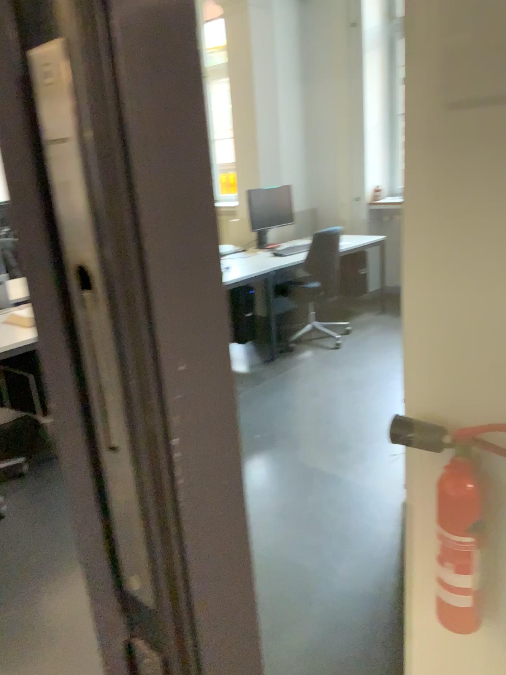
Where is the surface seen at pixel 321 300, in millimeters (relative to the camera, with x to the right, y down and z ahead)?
(310, -131, 2506)

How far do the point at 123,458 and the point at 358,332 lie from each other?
218 centimetres

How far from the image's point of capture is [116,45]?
259 millimetres

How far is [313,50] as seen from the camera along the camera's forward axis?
2188 millimetres

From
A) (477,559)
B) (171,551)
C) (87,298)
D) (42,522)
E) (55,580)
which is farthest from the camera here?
(42,522)

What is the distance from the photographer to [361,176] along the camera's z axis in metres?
2.22

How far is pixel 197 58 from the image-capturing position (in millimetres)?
284

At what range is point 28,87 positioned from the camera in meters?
0.30

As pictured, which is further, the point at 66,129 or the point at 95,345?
the point at 95,345

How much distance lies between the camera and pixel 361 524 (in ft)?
7.82

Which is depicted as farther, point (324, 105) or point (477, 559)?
point (324, 105)

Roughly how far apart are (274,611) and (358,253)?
1406mm

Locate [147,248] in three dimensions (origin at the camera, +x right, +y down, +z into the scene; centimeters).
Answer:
(-5, -4, 28)

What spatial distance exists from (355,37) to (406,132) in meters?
1.19

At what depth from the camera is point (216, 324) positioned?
0.32m

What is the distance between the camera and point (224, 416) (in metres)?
0.34

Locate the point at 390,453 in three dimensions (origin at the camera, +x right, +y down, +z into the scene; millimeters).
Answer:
(628, 561, 2562)

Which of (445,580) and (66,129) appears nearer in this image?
(66,129)

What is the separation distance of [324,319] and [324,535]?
3.03ft

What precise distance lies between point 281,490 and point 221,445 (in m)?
2.48

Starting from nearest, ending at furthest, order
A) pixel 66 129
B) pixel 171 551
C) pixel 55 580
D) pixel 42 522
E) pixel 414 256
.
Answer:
pixel 66 129
pixel 171 551
pixel 414 256
pixel 55 580
pixel 42 522

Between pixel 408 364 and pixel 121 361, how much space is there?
3.44 feet

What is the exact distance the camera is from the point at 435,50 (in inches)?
42.1
